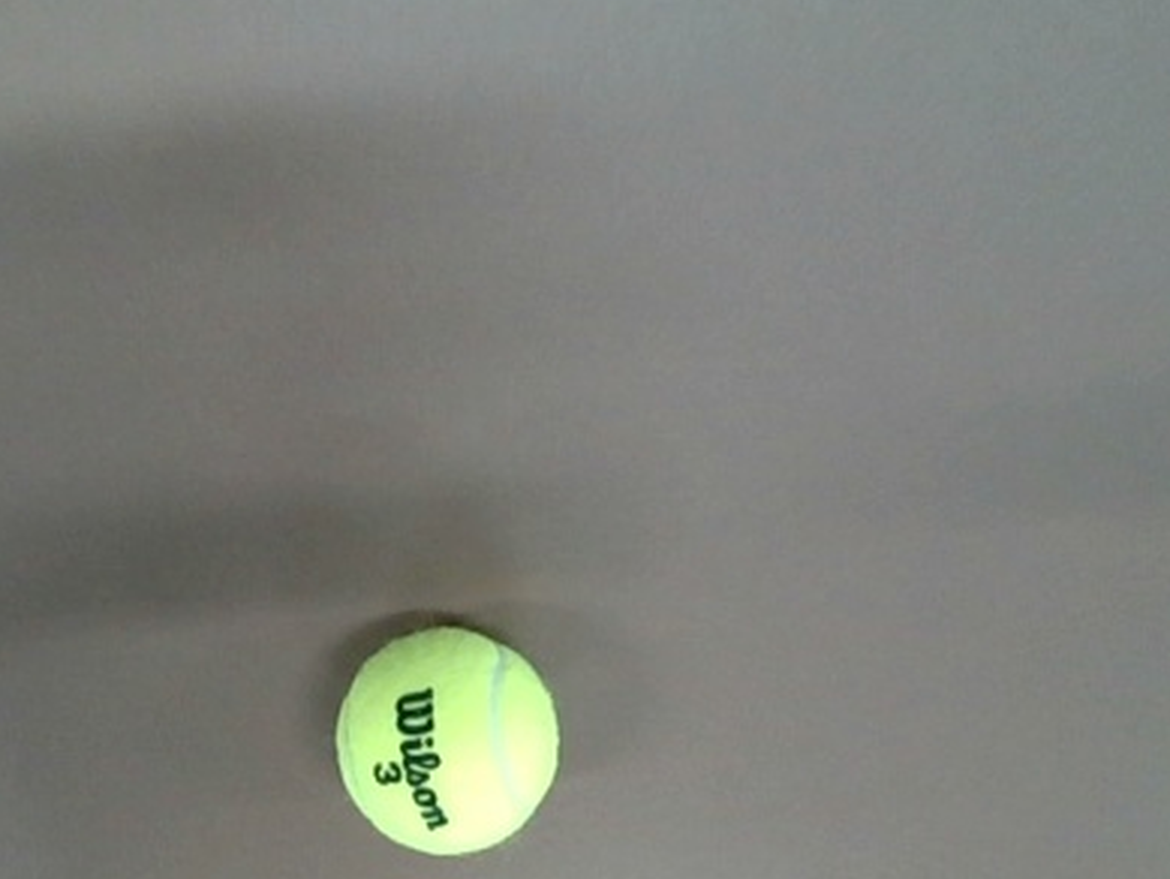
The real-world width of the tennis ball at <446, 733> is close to 64 millimeters.
